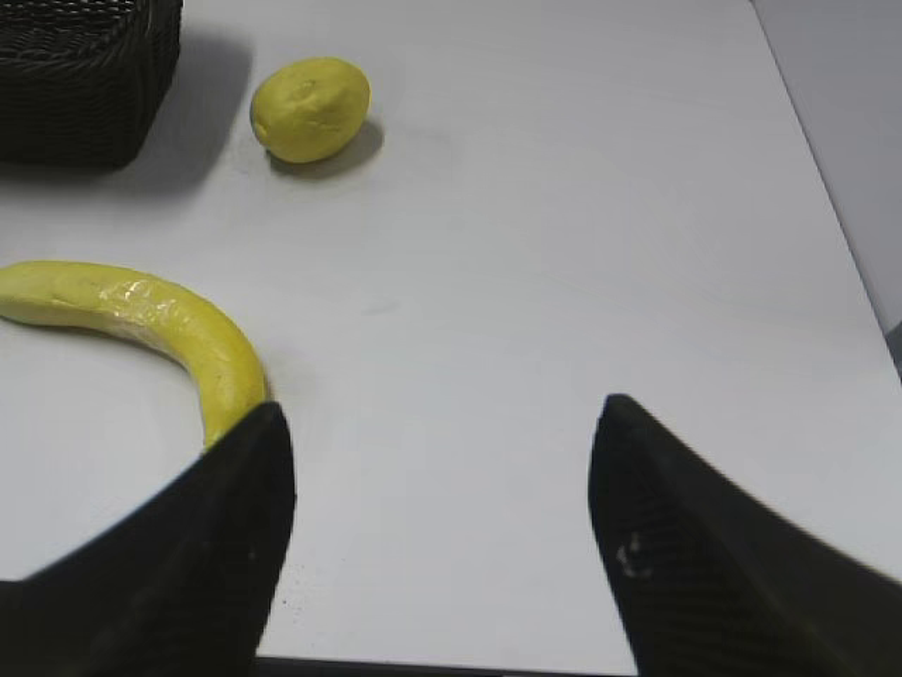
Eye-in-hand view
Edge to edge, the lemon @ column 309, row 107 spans 9 cm.
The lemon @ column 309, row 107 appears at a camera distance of 47 cm.
